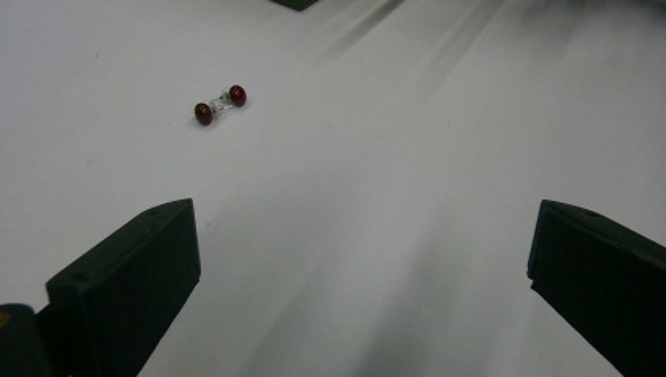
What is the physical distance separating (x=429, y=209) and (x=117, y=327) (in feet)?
0.43

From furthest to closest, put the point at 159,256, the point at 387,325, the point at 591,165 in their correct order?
the point at 591,165, the point at 387,325, the point at 159,256

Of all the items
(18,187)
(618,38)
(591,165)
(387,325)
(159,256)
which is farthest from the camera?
(618,38)

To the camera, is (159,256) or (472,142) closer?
(159,256)

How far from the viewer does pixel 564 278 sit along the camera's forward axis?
7.7 centimetres

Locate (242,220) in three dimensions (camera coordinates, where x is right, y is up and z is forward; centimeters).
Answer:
(-4.0, -1.5, 15.2)

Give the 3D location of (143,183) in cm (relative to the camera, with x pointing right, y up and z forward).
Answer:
(-9.0, 0.2, 16.2)

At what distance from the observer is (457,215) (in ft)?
0.52

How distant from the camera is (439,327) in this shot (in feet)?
0.42

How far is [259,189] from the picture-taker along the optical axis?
0.532 ft

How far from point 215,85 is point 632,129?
24.8 cm

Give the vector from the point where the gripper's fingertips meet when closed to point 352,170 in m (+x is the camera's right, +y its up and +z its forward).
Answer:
(0.000, 0.015, 0.058)

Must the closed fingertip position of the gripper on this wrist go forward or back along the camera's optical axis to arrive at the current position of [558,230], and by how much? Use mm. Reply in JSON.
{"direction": "back", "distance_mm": 35}

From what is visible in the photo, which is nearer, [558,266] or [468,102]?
[558,266]

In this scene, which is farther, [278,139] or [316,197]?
[278,139]

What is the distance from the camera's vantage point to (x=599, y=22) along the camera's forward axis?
10.67 inches

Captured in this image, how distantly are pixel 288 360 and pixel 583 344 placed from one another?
109 millimetres

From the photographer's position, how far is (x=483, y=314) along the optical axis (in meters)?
0.13

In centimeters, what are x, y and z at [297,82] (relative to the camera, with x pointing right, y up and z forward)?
(-2.1, 6.5, 21.0)

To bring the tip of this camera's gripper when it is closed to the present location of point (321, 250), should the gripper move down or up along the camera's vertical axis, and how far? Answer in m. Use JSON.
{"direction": "down", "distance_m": 0.020}

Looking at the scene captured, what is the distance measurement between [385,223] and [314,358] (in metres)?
0.06

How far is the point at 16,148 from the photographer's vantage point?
173 mm

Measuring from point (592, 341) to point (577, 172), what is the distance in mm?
134

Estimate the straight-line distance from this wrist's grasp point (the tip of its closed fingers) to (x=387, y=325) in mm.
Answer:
49

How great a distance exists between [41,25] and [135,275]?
0.27 metres

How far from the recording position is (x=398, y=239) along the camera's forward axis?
5.86 inches

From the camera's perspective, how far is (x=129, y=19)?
0.25m
